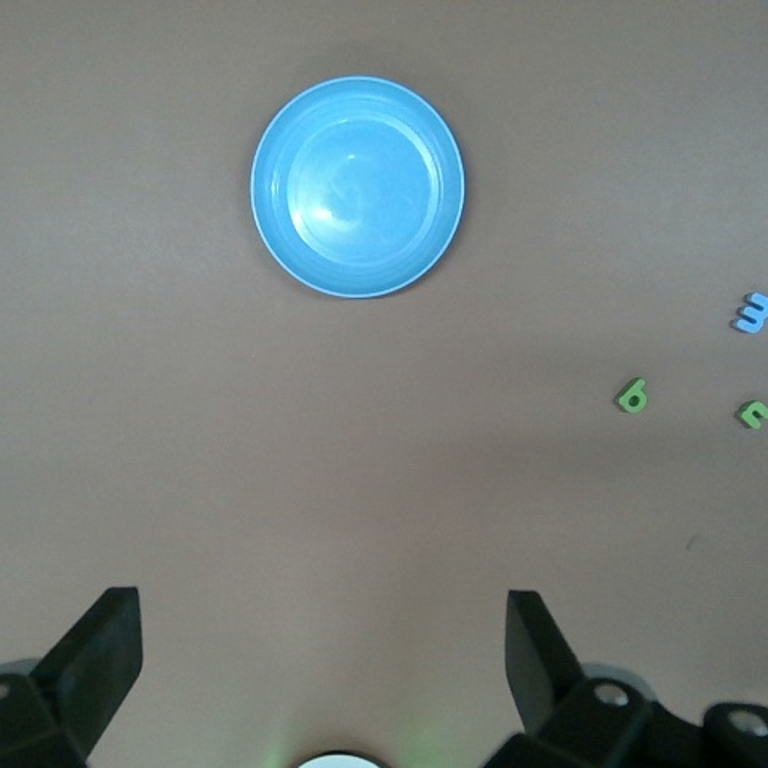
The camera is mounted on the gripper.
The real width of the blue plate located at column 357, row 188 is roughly 20.1 cm.
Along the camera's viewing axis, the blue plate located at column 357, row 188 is 59.5 cm out.
